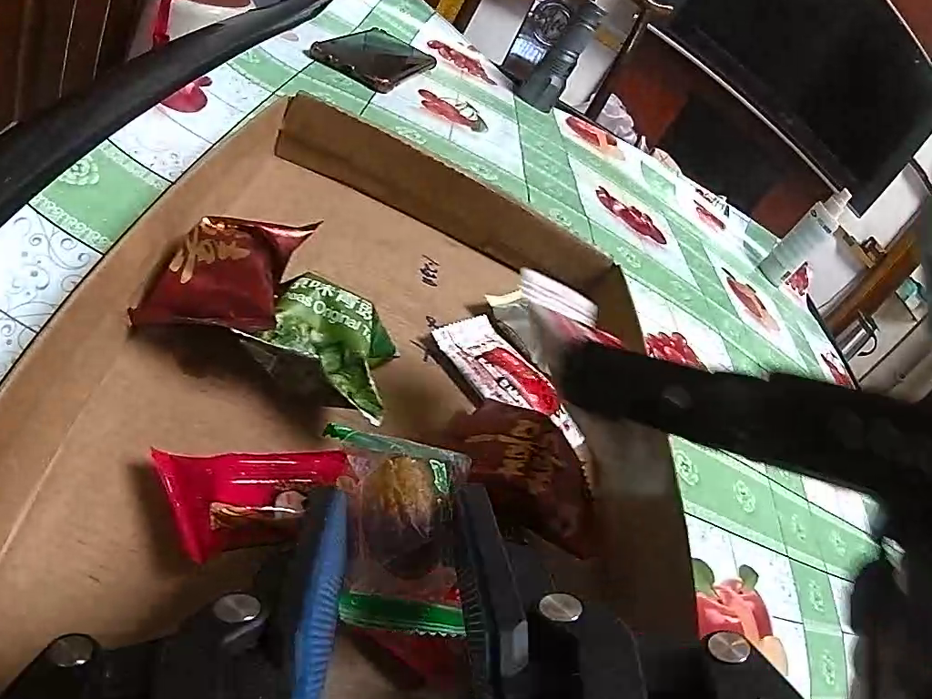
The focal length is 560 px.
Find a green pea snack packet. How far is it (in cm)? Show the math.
Position in the image: (322, 348)
Edges: (301, 396), (350, 292)
Size in the image = √((350 − 301)² + (396 − 292)²) = 115 px
Real size ≈ 3.7 cm
Depth = focal length × real size ÷ size in the image = 560 × 3.7 ÷ 115 = 18.0 cm
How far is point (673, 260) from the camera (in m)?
0.48
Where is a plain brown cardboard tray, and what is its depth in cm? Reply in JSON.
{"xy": [44, 532], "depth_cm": 12.2}
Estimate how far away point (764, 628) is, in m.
0.22
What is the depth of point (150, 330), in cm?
17.8
